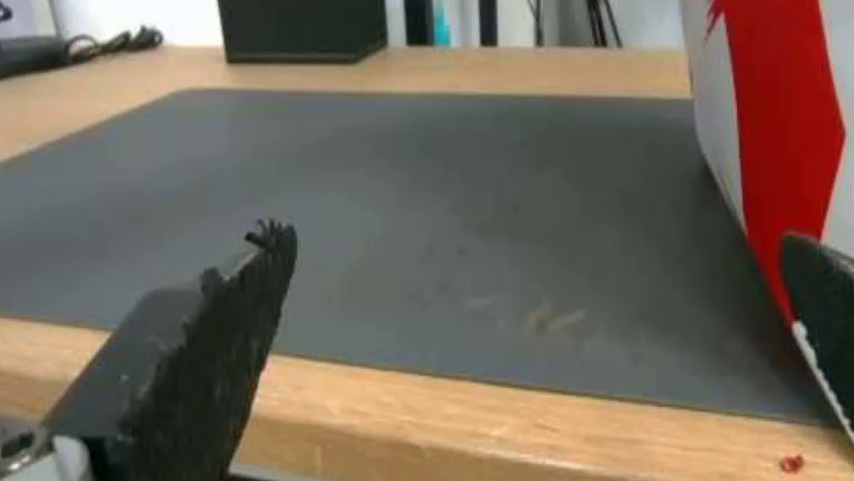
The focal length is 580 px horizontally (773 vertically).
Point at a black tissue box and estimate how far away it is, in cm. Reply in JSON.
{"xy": [299, 10], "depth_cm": 79.0}
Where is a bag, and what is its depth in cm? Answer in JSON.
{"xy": [825, 17], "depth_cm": 19.9}
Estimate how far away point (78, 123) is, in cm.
61.5
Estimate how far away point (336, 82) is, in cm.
71.4
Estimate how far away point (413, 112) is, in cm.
59.0
